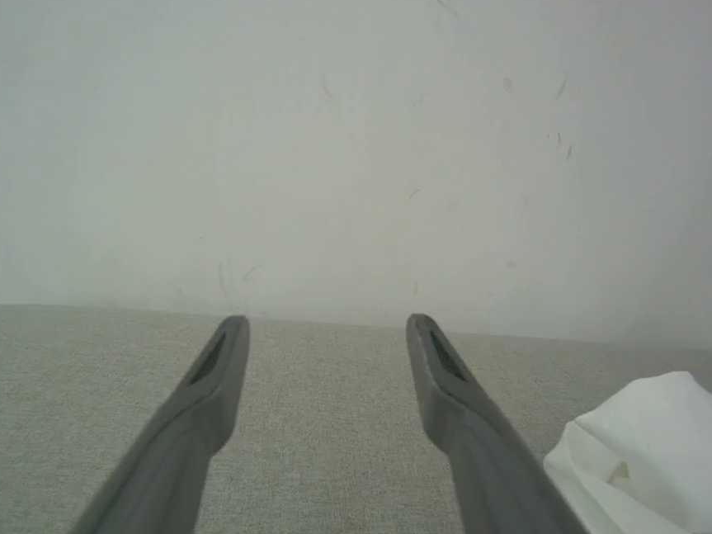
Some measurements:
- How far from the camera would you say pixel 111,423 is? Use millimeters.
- Roughly 258 millimeters.
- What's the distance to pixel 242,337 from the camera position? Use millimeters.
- Roughly 90 millimeters.
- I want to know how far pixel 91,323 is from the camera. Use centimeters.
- Roughly 37.6 centimeters.
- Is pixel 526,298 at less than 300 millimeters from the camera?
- No.
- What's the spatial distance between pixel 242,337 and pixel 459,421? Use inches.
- Roughly 1.9 inches.
